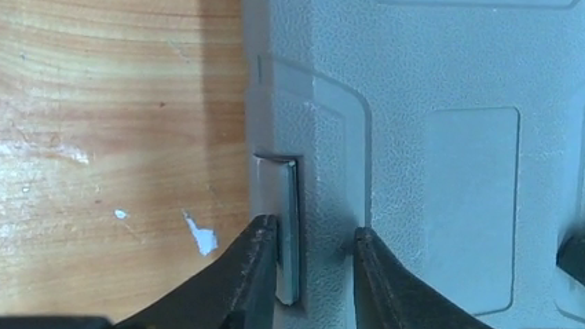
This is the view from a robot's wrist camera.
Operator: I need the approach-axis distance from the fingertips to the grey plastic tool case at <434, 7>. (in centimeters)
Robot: approx. 4.5 centimeters
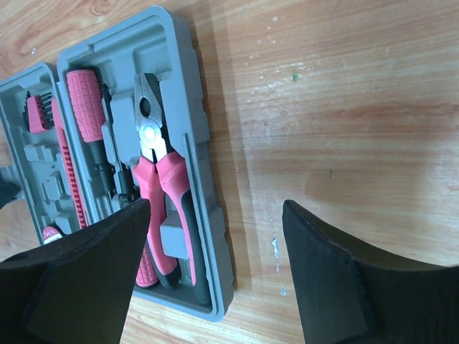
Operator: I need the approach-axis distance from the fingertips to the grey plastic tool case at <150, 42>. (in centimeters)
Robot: approx. 9.4 centimeters
